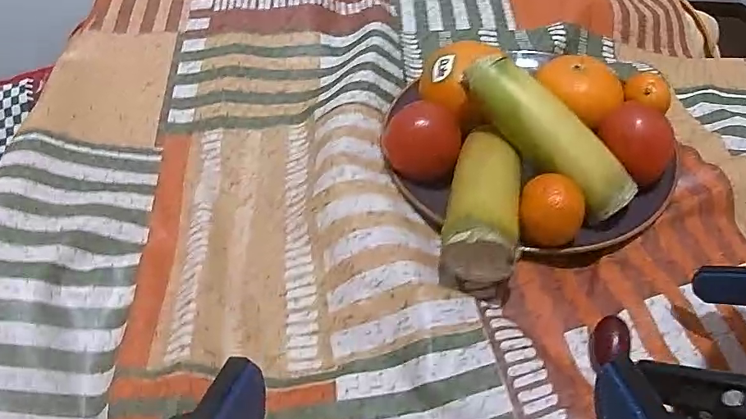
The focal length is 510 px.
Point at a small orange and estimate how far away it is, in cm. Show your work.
Pixel: (551, 199)
Opposite edges: (552, 173), (552, 247)
Apparent size = 247 - 173 = 74 px
True size ≈ 3.8 cm
Depth = focal length · true size / apparent size = 510 · 3.8 / 74 = 26.2 cm
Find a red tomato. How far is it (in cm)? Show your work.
Pixel: (423, 136)
Opposite edges: (409, 178), (435, 103)
Apparent size = √((435 - 409)² + (178 - 103)²) = 79 px
True size ≈ 4.6 cm
Depth = focal length · true size / apparent size = 510 · 4.6 / 79 = 29.7 cm
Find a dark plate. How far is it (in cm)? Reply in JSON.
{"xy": [427, 199], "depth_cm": 28.1}
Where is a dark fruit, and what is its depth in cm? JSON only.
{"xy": [610, 339], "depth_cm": 21.7}
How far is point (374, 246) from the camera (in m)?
0.253
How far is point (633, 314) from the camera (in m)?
0.238
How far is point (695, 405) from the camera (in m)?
0.146
